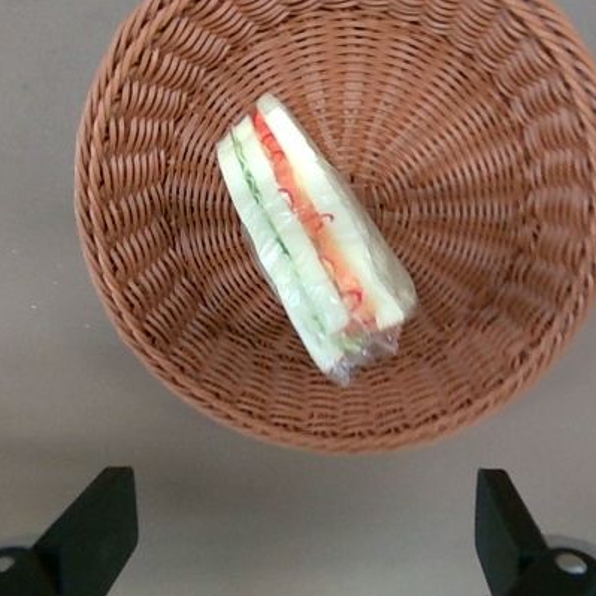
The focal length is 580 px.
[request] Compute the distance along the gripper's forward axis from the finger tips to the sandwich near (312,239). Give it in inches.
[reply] 4.7
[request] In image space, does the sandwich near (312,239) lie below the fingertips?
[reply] no
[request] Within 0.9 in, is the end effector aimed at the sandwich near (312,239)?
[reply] no
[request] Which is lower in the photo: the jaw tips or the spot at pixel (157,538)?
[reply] the spot at pixel (157,538)
